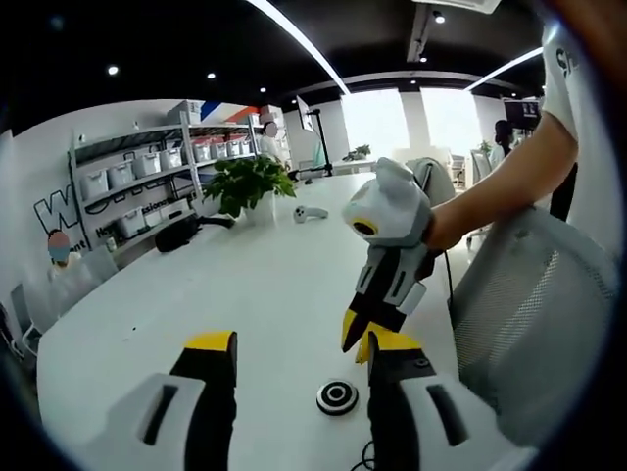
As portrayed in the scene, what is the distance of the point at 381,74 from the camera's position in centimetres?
343.8

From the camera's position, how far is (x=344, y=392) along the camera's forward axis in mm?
166

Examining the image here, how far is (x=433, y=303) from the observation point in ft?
0.898

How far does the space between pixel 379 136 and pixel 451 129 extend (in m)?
2.111

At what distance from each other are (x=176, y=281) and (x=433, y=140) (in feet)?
19.575

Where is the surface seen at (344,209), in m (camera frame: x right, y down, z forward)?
(0.035, -0.029, 0.205)

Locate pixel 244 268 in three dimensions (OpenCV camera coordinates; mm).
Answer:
(-167, 76, 510)

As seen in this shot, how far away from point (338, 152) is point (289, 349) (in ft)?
18.531

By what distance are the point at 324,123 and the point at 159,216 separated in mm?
4846

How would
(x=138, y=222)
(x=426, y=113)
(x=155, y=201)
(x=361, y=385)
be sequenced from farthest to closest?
(x=426, y=113) > (x=155, y=201) > (x=138, y=222) > (x=361, y=385)

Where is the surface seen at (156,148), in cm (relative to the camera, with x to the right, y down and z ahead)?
(-210.8, -124.0, 206.8)

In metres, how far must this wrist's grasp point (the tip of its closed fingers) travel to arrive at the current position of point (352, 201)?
0.130

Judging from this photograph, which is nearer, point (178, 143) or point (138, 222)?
point (138, 222)

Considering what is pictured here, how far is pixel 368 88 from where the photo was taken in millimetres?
4318

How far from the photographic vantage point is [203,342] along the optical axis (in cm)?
8.7

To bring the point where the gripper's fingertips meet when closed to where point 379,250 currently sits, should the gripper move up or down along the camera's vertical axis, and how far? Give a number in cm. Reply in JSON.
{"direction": "up", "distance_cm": 4.5}

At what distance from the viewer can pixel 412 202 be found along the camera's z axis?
0.171m

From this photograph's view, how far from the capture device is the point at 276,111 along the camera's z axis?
4.433 meters

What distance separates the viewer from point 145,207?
6.650 ft

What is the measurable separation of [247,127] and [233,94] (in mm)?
973

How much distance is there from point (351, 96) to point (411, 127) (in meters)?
1.834

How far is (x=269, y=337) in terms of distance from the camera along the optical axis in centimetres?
28.5

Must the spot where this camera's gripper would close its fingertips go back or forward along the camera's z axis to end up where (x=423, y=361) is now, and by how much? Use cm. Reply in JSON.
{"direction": "back", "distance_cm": 4.6}

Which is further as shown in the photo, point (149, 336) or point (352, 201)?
point (149, 336)

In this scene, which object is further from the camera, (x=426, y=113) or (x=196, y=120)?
(x=426, y=113)

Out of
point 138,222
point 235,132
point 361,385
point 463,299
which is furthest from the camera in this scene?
point 235,132

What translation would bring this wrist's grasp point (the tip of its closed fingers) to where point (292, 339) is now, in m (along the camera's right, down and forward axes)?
(-0.028, 0.087, 0.160)
